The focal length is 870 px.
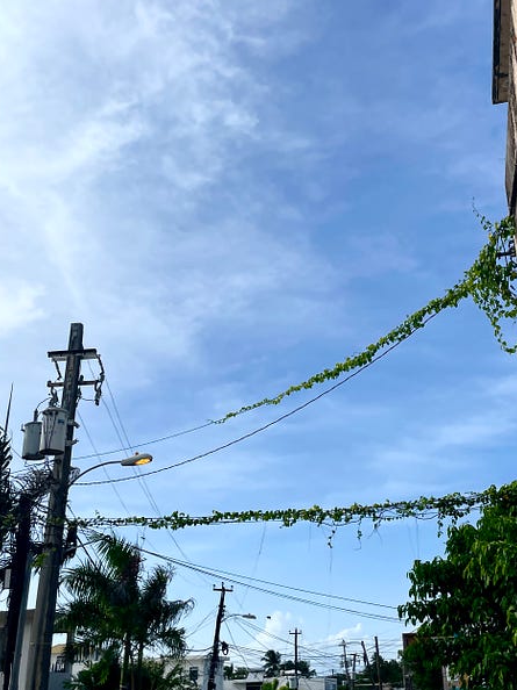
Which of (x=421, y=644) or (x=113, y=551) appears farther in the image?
(x=113, y=551)

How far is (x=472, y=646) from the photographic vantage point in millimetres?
11826

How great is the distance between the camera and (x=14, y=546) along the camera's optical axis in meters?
19.3

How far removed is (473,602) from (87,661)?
1039 inches

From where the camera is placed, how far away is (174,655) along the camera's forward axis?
39955 mm

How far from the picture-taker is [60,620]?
32253 mm

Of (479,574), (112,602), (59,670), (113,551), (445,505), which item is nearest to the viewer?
(479,574)

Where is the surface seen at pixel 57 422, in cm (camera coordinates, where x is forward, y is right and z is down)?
(1733, -390, 149)

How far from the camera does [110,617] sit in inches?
1276

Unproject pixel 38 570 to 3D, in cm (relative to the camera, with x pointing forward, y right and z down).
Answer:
(1684, -411, 423)

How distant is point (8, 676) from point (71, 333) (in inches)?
267

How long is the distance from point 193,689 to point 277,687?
36.8 meters

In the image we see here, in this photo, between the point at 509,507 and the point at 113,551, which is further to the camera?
the point at 113,551

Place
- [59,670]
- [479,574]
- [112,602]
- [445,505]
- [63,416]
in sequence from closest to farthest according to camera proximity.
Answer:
[479,574]
[445,505]
[63,416]
[112,602]
[59,670]

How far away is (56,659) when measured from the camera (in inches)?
1554

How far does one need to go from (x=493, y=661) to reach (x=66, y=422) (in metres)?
9.72

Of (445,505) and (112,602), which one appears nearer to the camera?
(445,505)

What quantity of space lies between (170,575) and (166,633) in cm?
246

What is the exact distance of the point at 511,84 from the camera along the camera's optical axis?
918 centimetres

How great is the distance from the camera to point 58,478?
17184mm

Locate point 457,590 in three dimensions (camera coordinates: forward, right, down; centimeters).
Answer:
(1224, 280, 345)

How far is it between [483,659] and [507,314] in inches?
171

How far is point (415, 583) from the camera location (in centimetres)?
1243
